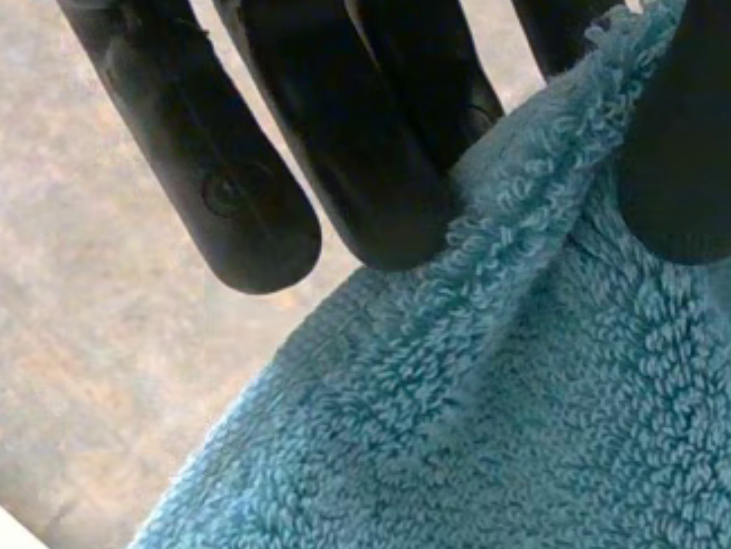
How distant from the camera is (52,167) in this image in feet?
2.180

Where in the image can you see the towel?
(516, 516)

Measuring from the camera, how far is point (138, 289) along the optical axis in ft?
2.220

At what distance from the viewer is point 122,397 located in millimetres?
685

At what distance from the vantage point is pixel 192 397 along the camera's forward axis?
68.8 centimetres

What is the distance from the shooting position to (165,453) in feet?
2.267

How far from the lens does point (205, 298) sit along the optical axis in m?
0.680

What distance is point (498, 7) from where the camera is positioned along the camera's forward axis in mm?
666

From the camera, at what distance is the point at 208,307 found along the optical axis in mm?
681
